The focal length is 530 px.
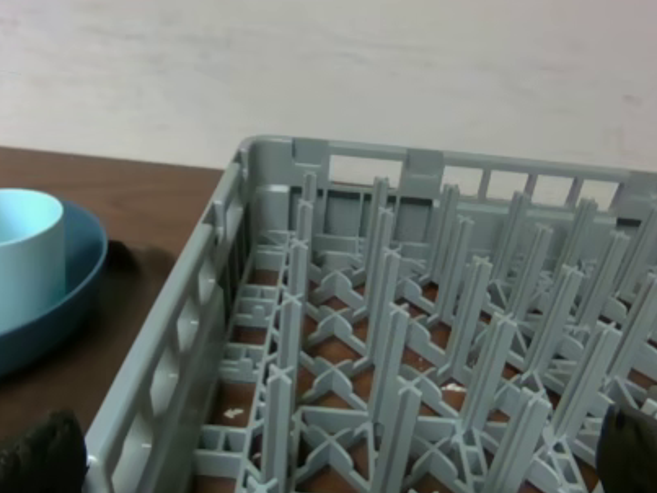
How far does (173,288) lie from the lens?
0.791 ft

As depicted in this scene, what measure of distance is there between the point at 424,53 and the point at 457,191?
18.5 centimetres

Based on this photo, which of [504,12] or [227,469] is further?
[504,12]

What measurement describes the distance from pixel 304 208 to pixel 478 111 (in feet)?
0.86

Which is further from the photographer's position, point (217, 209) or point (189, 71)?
point (189, 71)

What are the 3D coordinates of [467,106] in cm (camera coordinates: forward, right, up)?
(55.8, 14.6, 14.6)

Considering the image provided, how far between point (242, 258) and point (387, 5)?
298 mm

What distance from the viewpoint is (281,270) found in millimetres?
434

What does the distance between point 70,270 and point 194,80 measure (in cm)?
27.7

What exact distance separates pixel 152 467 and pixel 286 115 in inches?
17.07

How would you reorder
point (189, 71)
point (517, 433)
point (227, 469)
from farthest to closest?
point (189, 71) → point (227, 469) → point (517, 433)

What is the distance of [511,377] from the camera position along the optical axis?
1.157 feet

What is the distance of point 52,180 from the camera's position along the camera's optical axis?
0.55 metres

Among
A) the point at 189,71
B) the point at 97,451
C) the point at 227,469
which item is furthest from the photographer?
the point at 189,71

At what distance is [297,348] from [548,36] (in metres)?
0.42

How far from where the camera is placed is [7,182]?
0.54 m

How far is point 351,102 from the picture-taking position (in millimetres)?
565

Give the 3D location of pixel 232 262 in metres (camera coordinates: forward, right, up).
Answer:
(0.362, -0.066, -0.011)

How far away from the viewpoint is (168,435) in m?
0.23

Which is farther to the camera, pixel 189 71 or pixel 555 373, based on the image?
pixel 189 71

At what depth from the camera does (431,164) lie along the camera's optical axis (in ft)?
1.41

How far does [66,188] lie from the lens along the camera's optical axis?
1.770ft

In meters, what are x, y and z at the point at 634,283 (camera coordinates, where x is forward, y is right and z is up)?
(0.444, 0.260, -0.031)
